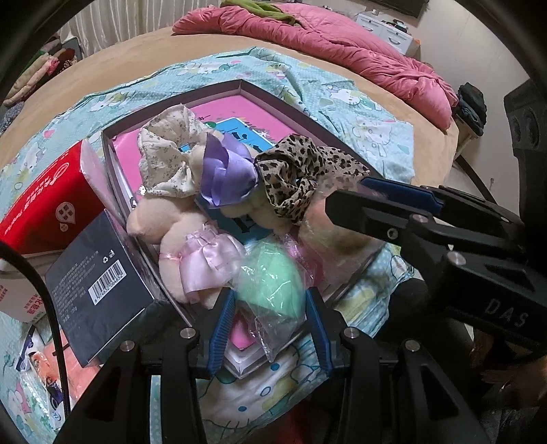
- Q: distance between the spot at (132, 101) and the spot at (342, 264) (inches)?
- Around 17.0 inches
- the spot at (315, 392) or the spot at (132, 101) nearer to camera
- The spot at (315, 392)
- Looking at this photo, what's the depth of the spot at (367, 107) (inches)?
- Around 13.1 inches
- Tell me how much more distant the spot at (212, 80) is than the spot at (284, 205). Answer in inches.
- Around 6.7 inches
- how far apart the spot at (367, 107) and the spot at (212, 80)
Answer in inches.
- Around 12.2 inches
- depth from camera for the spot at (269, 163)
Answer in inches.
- Around 5.2 inches
